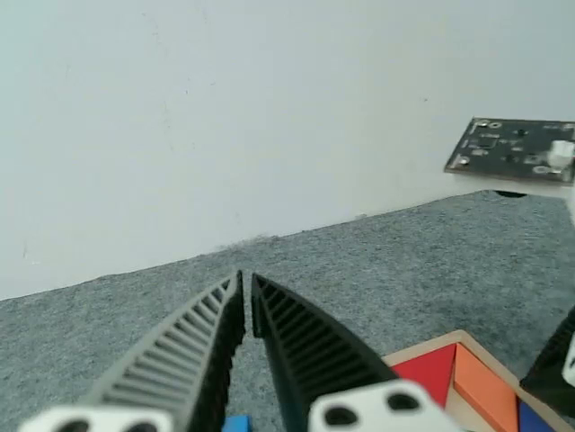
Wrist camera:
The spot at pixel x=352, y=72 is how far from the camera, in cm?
roughly 42.8 cm
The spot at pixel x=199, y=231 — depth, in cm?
roughly 46.0 cm
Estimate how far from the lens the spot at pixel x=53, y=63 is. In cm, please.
roughly 36.1 cm
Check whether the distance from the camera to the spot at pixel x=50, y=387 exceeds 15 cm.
yep
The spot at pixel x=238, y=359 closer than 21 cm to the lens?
nope
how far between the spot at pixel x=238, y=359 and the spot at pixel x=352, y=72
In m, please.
roughly 0.305 m
